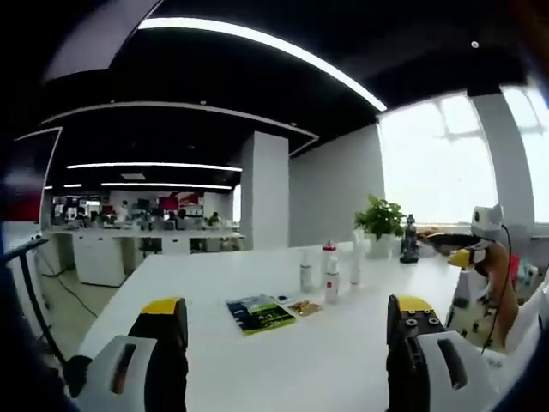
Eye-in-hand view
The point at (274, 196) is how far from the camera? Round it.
Roughly 314 centimeters from the viewpoint.
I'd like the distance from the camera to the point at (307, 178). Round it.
The point at (307, 178) sits about 389 centimeters away.
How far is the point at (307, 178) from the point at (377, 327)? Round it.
It's about 377 centimeters.
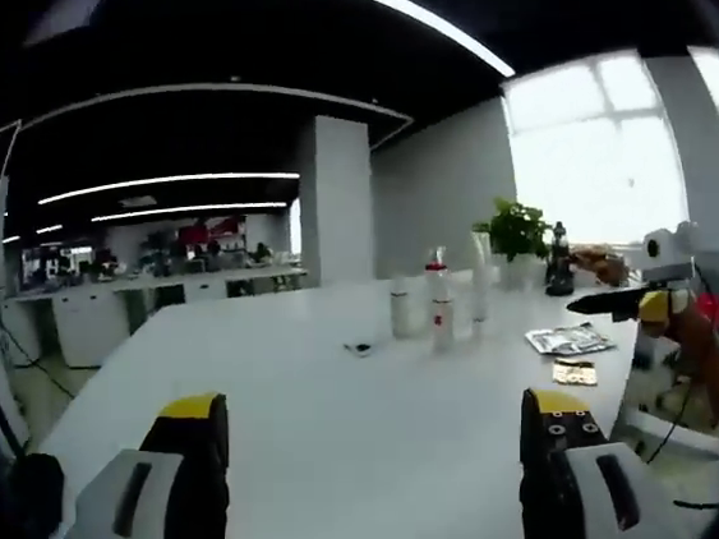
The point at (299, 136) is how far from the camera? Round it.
Roughly 330 centimeters from the viewpoint.
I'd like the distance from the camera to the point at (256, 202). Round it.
The point at (256, 202) sits about 511 centimeters away.
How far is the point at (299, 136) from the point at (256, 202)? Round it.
It's about 227 centimeters.
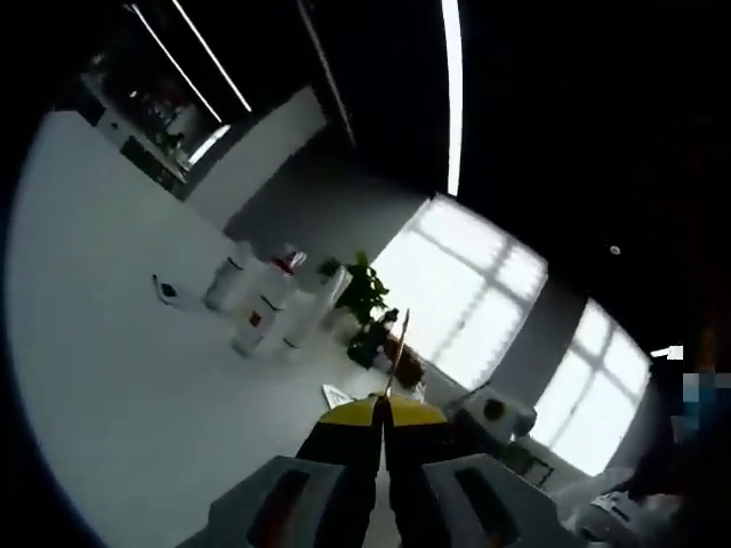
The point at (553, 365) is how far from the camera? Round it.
Roughly 188 centimeters from the viewpoint.
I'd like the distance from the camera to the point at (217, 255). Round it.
The point at (217, 255) sits about 61 centimeters away.
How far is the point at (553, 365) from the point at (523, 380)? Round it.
It's about 38 centimeters.
